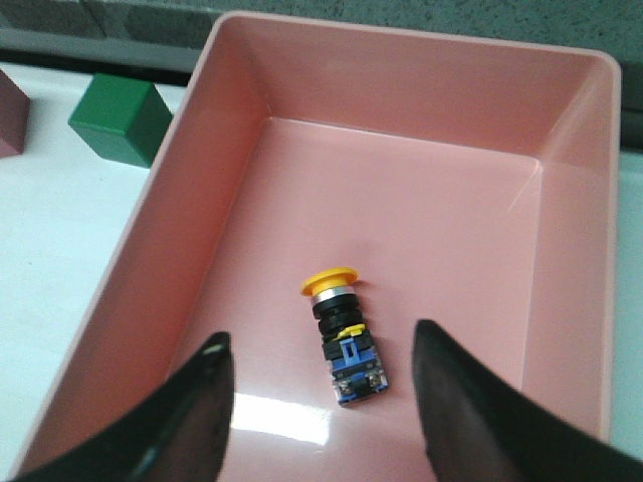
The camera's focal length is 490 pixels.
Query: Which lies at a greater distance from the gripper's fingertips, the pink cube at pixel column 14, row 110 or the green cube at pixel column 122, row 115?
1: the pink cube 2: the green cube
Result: 1: the pink cube
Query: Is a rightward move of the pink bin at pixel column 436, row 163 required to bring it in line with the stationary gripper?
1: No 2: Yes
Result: 1: No
